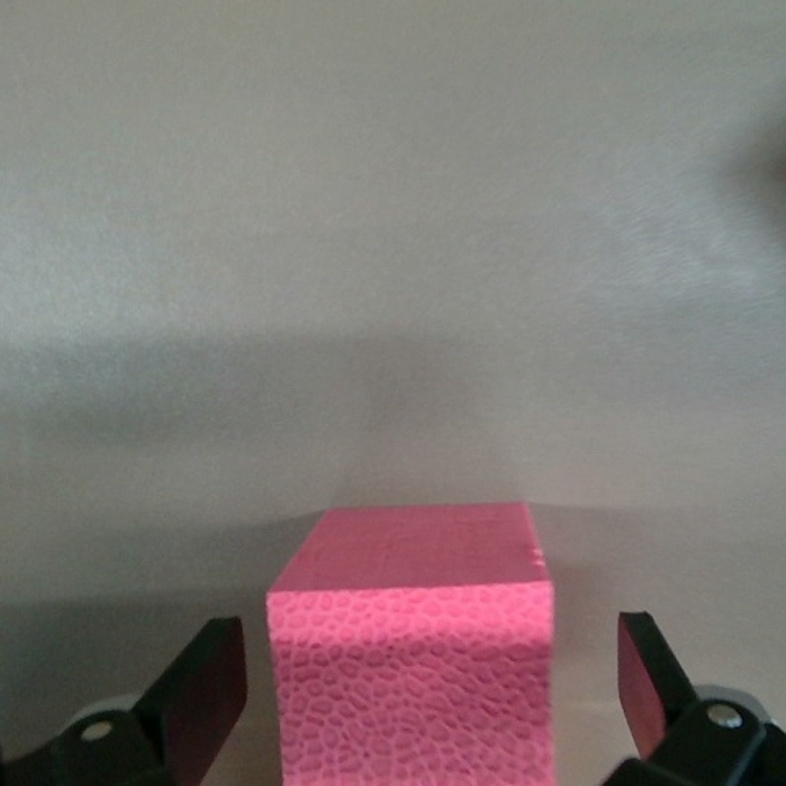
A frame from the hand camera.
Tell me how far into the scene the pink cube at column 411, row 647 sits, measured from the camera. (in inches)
Roughly 5.1 inches

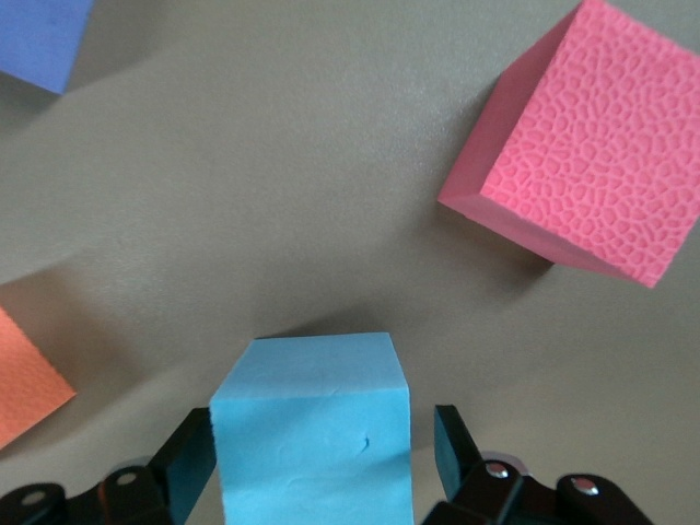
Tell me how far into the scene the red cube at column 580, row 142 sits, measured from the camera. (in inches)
Roughly 4.6 inches

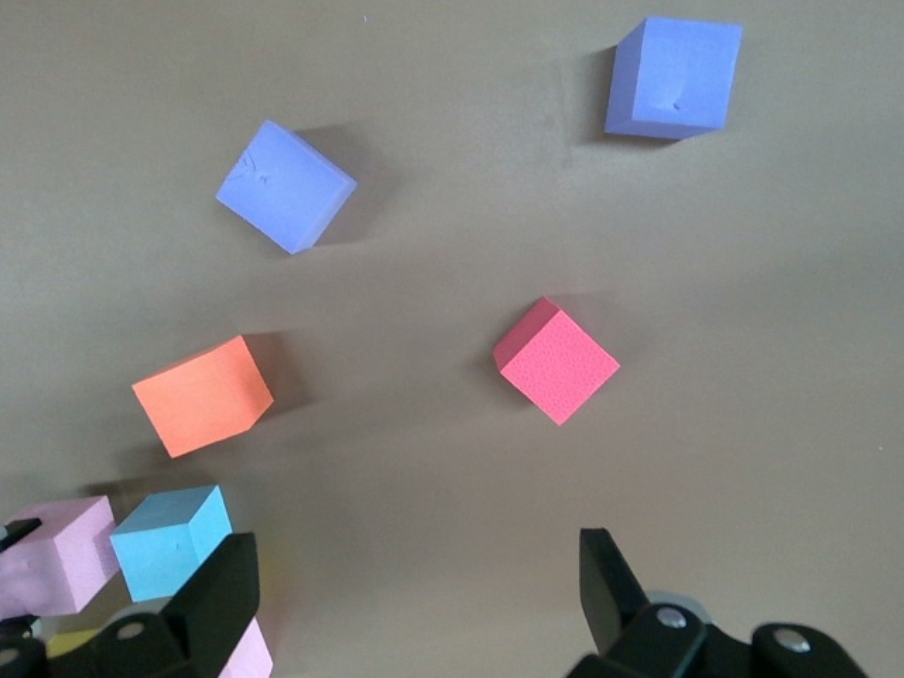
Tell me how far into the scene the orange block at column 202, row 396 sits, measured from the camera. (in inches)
Roughly 14.9 inches

